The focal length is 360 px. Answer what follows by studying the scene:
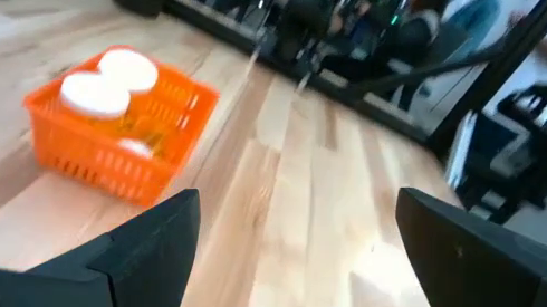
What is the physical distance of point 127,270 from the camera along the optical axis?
65mm

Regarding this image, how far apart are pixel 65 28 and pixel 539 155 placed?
0.898m

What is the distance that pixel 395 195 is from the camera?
20.29 inches

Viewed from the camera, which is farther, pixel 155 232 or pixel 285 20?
pixel 285 20

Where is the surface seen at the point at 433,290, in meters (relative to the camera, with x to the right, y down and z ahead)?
(0.039, 0.033, 0.088)

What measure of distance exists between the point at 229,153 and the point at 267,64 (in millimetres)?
350

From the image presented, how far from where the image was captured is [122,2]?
23.29 inches

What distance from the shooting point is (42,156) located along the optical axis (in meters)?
0.255

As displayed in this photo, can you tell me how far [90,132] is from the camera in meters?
0.235

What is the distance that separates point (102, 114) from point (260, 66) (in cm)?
47.5

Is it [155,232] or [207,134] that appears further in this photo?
[207,134]

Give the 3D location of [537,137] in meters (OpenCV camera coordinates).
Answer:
(0.563, -0.034, 0.770)

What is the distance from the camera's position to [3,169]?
0.250 meters

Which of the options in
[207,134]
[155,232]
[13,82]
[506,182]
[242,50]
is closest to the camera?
[155,232]

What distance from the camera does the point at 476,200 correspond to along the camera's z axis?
0.780 m

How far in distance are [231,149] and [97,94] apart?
18.2 centimetres

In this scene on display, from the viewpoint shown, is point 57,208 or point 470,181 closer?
point 57,208

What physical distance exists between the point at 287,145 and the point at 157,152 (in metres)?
0.192

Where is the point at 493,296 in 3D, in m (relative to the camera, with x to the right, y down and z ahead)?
(0.041, 0.027, 0.068)

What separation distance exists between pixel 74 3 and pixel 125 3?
0.092 meters

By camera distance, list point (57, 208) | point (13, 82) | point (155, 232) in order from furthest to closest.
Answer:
point (13, 82), point (57, 208), point (155, 232)

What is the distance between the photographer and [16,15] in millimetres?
418

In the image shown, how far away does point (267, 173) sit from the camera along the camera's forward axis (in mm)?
405
